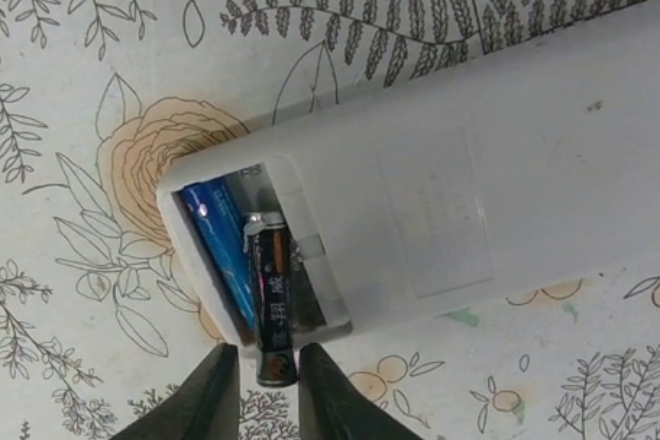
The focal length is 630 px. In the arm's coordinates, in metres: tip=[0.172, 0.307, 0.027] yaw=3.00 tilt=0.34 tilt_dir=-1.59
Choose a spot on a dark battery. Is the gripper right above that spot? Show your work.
Dark battery: at (267, 235)
Where the gripper would land: (267, 351)
Gap right in the image ≈ 0.000 m
Gap up in the image ≈ 0.028 m
Image right, in the arm's axes = (cos(yaw), sin(yaw)) = (cos(3.00), sin(3.00)) = (-0.990, 0.141)
Image up, in the arm's axes = (-sin(yaw), cos(yaw)) = (-0.141, -0.990)
Move = gap right * image right + gap up * image up = 0.000 * (-0.990, 0.141) + 0.028 * (-0.141, -0.990) = (-0.004, -0.028) m
Target = tip + move = (0.172, 0.307) + (-0.004, -0.028) = (0.168, 0.279) m
Length of the move = sqrt((-0.004)^2 + (-0.028)^2) = 0.028 m
Lined up (within 0.02 m)? 0.028 >= 0.02, so no
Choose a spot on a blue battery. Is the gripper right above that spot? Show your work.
Blue battery: at (207, 194)
Where the gripper would land: (267, 351)
Gap right in the image ≈ -0.013 m
Gap up in the image ≈ 0.037 m
Image right, in the arm's axes = (cos(yaw), sin(yaw)) = (cos(3.00), sin(3.00)) = (-0.990, 0.141)
Image up, in the arm's axes = (-sin(yaw), cos(yaw)) = (-0.141, -0.990)
Move = gap right * image right + gap up * image up = -0.013 * (-0.990, 0.141) + 0.037 * (-0.141, -0.990) = (0.008, -0.038) m
Target = tip + move = (0.172, 0.307) + (0.008, -0.038) = (0.180, 0.269) m
Length of the move = sqrt(0.008^2 + (-0.038)^2) = 0.039 m
Lined up (within 0.02 m)? 0.039 >= 0.02, so no
